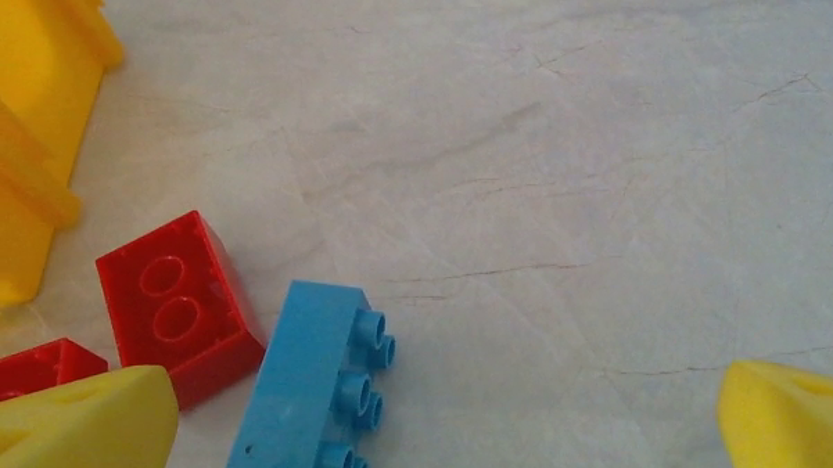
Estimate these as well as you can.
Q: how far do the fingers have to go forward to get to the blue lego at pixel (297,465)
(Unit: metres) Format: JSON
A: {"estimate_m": 0.009}
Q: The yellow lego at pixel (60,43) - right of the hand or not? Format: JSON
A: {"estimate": false}
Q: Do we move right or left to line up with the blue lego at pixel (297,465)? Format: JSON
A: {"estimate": "left"}
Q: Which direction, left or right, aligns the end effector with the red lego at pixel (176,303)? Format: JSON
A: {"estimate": "left"}
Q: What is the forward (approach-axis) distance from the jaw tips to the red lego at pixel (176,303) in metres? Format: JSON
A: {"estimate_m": 0.051}
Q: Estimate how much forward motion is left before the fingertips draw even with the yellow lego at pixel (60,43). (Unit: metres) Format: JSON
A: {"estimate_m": 0.146}
